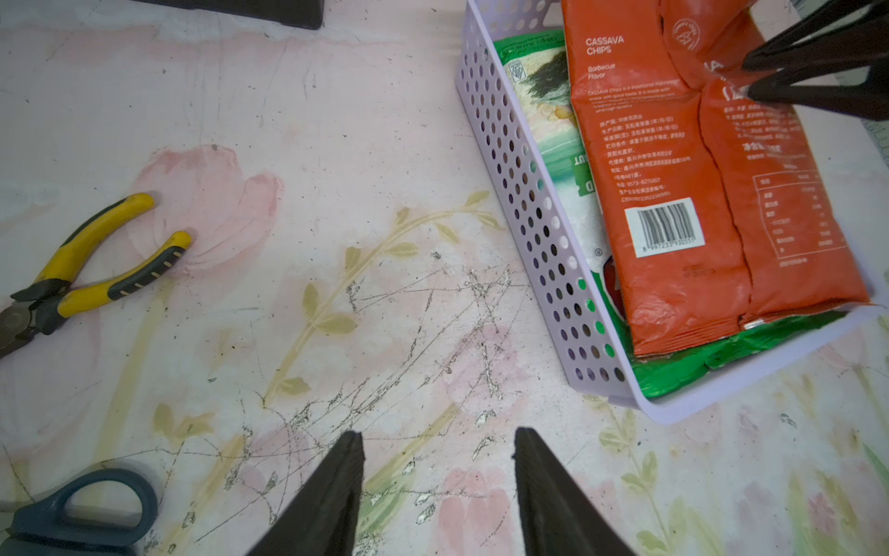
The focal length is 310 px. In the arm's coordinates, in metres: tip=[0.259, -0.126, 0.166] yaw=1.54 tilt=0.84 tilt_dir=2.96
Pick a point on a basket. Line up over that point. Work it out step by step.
Basket: at (581, 329)
Spot straight below the gripper: (405, 417)
Error right in the picture ≈ 0.119 m
Error up in the picture ≈ 0.057 m
Picture right, in the arm's axes = (cos(yaw), sin(yaw)) = (cos(1.54), sin(1.54)) = (0.031, 1.000)
Picture up, in the arm's axes = (-sin(yaw), cos(yaw)) = (-1.000, 0.031)
Move = error right × picture right + error up × picture up = 0.119 × (0.031, 1.000) + 0.057 × (-1.000, 0.031) = (-0.053, 0.121) m
Goal = tip + move = (0.259, -0.126) + (-0.053, 0.121) = (0.206, -0.005) m
Distance to move = √((-0.053)² + 0.121²) = 0.132 m
Lined up already (within 0.02 m)? 0.132 ≥ 0.02, so no
